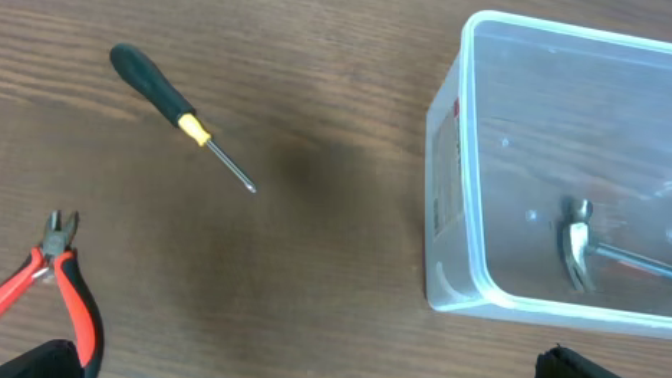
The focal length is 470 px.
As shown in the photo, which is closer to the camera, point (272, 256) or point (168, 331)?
point (168, 331)

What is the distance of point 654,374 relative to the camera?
13.04 inches

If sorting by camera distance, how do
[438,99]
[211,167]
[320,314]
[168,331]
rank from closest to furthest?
[168,331] < [320,314] < [211,167] < [438,99]

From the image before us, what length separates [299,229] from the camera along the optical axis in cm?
32.3

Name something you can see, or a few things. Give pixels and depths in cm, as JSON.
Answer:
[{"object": "hammer", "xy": [580, 245], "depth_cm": 35.4}, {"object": "container", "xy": [454, 191], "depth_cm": 27.0}]

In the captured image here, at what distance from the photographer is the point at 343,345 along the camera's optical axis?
0.298 metres

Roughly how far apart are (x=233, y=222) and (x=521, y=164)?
0.230m

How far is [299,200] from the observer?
0.332 meters

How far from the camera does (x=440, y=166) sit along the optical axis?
1.032 ft

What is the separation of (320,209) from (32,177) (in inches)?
7.74

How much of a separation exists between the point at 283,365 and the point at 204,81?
0.216 m

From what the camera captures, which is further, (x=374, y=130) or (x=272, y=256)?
(x=374, y=130)

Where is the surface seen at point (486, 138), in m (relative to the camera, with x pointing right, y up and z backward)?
(0.119, 0.040, -0.380)

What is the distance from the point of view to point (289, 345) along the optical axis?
291mm

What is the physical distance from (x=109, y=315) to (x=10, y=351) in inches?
2.26

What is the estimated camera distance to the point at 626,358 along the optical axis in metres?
0.332

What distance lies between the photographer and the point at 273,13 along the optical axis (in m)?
0.395

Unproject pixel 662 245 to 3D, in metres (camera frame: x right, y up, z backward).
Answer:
(0.255, -0.044, -0.375)
